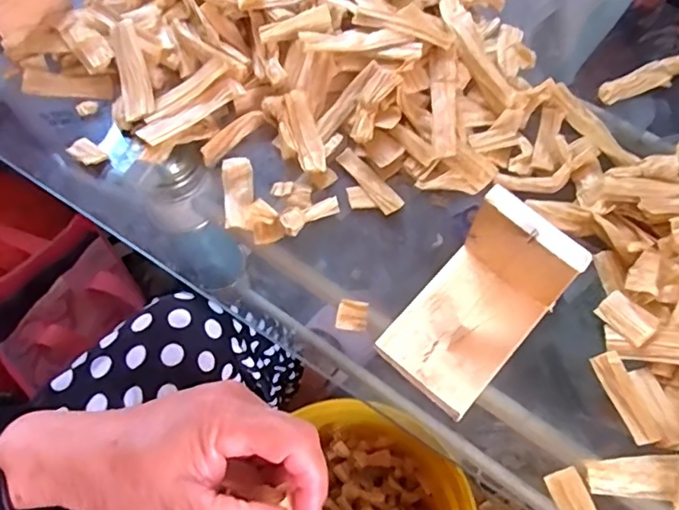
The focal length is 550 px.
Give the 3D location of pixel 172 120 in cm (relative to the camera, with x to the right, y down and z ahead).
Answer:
(-13.9, -11.2, 46.3)

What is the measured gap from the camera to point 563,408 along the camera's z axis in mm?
738

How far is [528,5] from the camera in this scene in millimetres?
629

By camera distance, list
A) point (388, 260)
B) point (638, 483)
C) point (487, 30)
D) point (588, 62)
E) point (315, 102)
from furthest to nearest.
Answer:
point (588, 62) > point (487, 30) > point (315, 102) > point (388, 260) > point (638, 483)

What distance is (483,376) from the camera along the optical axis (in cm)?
38.3

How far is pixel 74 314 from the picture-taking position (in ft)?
2.15

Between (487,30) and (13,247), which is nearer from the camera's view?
(487,30)

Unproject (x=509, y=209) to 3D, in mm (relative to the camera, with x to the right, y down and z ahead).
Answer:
(111, -30, 363)

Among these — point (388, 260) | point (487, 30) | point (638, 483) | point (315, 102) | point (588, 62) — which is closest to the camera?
point (638, 483)

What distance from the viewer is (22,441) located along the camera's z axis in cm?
25.1

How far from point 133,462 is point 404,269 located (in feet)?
0.83

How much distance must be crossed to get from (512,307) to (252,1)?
346 mm

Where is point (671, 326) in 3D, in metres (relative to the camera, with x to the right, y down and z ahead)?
(0.230, 0.049, 0.383)

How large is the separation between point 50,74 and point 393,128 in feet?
1.03

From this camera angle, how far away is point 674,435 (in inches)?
14.61

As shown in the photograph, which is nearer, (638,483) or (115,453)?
(115,453)

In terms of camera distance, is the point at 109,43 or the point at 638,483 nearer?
the point at 638,483

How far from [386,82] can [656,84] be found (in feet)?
0.82

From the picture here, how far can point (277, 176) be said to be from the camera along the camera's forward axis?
484 mm

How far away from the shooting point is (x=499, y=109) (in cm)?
48.6

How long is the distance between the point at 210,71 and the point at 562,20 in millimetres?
417

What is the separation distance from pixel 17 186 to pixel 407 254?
24.53 inches

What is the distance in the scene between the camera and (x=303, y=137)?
46.9cm
